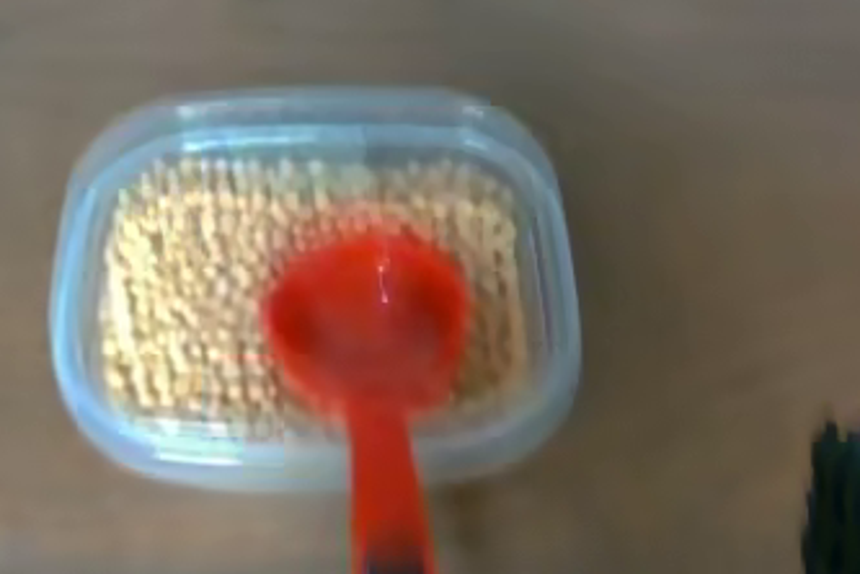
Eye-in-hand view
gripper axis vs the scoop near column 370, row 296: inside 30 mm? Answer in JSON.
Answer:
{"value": false}
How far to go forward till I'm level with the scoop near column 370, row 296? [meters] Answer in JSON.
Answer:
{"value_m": 0.182}
